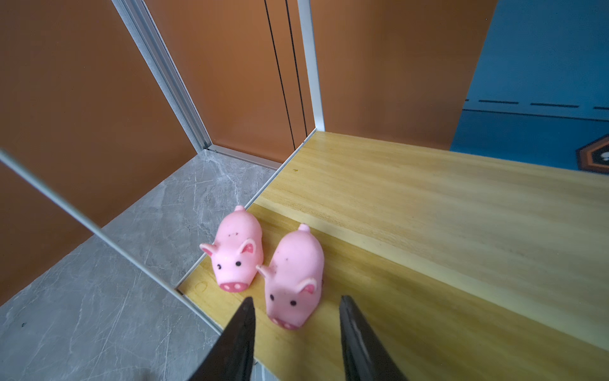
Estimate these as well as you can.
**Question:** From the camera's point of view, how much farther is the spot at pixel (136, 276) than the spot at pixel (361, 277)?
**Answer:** 22.6 centimeters

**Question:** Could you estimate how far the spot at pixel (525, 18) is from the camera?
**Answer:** 19.6 centimeters

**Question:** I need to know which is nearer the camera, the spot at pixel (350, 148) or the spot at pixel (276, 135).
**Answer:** the spot at pixel (350, 148)

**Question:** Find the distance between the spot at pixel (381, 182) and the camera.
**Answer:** 17.6 centimeters

